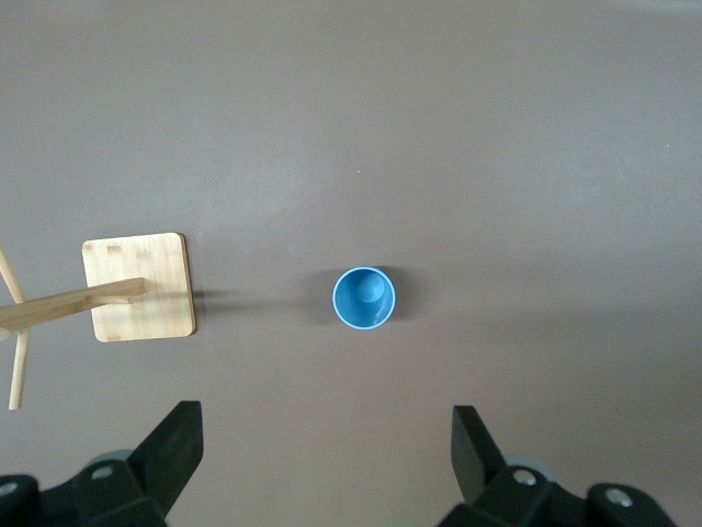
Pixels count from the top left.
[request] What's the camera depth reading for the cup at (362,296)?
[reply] Roughly 0.634m.
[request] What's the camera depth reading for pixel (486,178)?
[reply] Roughly 0.608m.
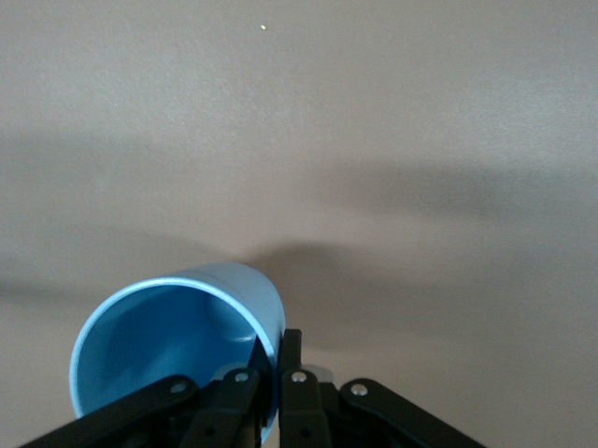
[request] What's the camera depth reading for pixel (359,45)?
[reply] Roughly 0.215m.
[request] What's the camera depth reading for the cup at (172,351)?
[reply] Roughly 0.187m.
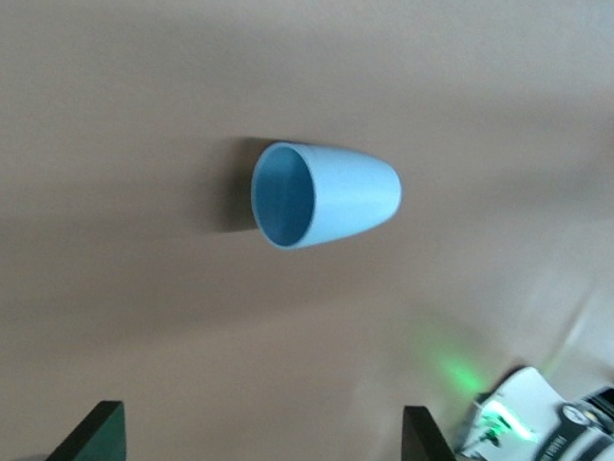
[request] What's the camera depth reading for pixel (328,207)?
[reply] Roughly 0.330m.
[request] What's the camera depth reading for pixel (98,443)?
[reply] Roughly 0.128m.
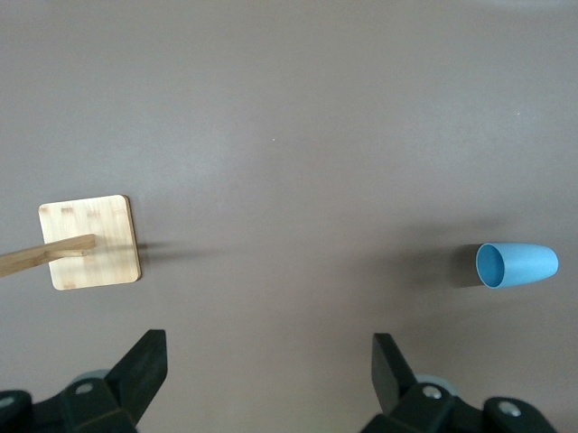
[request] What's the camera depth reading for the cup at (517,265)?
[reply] Roughly 0.570m.
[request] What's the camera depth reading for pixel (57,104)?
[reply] Roughly 0.610m.
